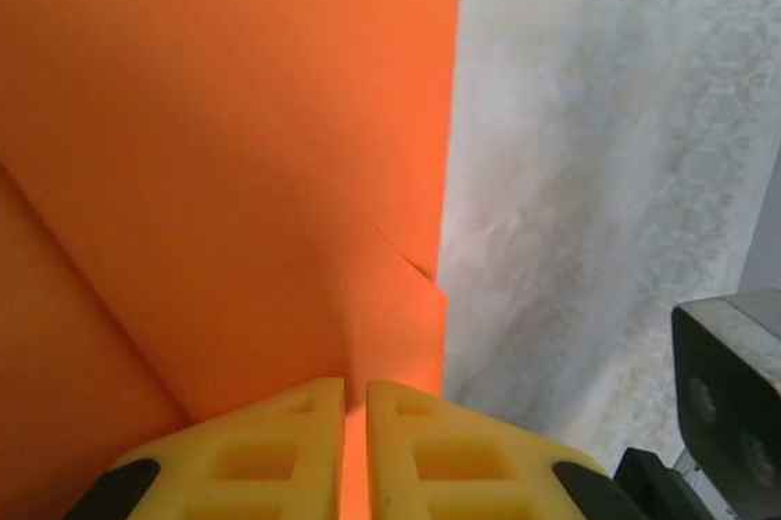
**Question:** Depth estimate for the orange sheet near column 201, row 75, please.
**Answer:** approx. 6.5 cm

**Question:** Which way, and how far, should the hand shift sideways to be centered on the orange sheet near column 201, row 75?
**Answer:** 1.9 cm left

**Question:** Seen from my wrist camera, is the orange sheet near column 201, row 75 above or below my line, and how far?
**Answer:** 5.7 cm up

